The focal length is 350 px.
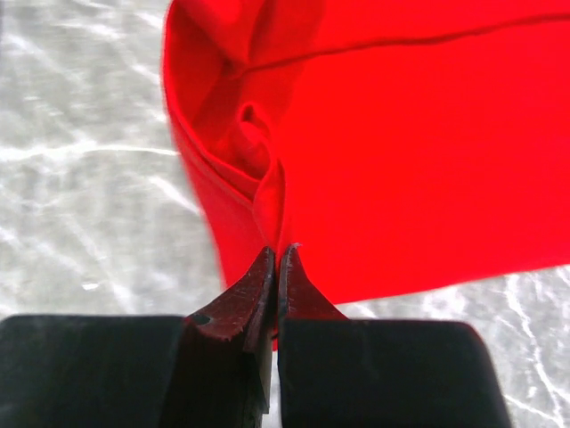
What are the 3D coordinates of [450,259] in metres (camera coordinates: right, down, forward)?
(0.102, 0.031, 0.224)

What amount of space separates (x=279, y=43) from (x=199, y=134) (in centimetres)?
6.8

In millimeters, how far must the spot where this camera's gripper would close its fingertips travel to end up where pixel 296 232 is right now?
58

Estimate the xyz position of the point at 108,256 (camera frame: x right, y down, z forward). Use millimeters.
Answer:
(-119, 29, 226)

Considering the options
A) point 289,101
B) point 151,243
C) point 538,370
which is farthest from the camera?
point 538,370

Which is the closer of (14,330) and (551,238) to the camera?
(14,330)

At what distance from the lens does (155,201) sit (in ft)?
0.729

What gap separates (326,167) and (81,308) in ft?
0.607

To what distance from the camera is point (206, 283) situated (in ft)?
0.755

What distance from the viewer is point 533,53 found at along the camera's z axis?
208mm

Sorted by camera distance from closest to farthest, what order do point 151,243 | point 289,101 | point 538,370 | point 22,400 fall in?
1. point 22,400
2. point 289,101
3. point 151,243
4. point 538,370

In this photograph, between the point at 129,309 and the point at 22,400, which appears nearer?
the point at 22,400

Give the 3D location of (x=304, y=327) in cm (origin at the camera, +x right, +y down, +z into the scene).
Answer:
(0.1, 1.1, 3.4)

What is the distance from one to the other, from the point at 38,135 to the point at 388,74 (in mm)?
217

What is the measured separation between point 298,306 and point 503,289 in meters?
0.211

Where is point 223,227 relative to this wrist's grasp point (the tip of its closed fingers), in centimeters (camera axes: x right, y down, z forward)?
(-3.6, -0.9, 6.3)

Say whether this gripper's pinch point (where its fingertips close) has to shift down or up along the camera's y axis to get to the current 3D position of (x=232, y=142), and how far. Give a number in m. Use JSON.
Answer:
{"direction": "up", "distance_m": 0.057}

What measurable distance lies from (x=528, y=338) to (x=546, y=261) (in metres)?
0.057

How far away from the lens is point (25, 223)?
0.222m

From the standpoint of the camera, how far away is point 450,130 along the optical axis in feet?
0.691

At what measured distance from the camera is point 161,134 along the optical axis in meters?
0.217

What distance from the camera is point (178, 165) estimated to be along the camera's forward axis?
0.220 meters

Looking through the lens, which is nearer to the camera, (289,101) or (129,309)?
(289,101)

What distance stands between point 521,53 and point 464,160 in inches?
2.82

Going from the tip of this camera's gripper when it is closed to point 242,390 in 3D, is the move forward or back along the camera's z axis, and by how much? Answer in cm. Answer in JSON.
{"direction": "back", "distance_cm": 8.9}

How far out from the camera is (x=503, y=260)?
0.743 feet

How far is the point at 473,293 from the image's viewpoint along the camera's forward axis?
237 millimetres
